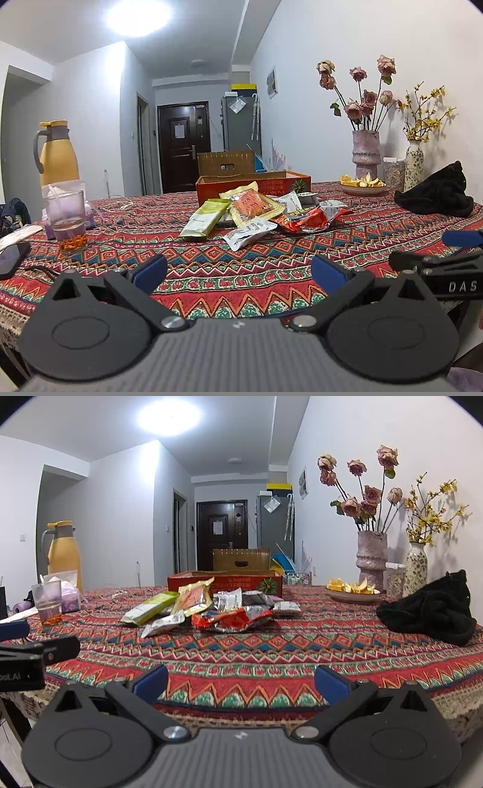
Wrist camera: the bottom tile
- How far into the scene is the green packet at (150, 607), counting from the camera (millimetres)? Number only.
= 433
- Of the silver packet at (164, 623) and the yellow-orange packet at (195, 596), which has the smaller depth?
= silver packet
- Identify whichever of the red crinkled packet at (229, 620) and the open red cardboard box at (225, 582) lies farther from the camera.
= open red cardboard box
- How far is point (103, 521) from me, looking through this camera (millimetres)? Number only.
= 2673
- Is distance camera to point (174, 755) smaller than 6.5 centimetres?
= Yes.
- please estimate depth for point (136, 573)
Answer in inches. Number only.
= 112.8
